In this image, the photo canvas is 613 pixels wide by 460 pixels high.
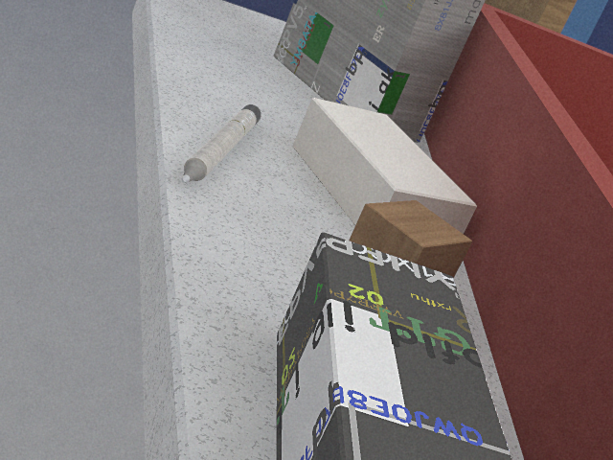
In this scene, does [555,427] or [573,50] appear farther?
[573,50]

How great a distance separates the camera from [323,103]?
1.556ft

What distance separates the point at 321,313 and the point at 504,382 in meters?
0.10

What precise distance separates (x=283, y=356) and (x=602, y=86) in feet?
1.18

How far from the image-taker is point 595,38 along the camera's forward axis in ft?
10.74

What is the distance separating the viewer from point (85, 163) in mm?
2088

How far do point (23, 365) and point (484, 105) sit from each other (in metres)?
1.09

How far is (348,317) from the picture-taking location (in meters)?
0.27

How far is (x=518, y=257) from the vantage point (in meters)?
0.38

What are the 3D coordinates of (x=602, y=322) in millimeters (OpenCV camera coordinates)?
(85, 27, 301)

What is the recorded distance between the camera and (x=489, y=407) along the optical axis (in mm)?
257

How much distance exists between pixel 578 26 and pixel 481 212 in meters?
2.65

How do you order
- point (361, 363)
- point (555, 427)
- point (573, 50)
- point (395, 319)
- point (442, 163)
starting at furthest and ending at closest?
1. point (573, 50)
2. point (442, 163)
3. point (555, 427)
4. point (395, 319)
5. point (361, 363)

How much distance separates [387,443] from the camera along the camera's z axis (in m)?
0.23

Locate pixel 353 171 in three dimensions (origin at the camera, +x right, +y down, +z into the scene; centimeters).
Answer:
(2.0, -2.5, 43.9)

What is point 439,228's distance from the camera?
37.3 cm

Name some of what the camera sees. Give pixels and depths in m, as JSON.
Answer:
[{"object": "pen", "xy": [220, 144], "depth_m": 0.431}]

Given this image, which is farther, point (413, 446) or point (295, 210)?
point (295, 210)
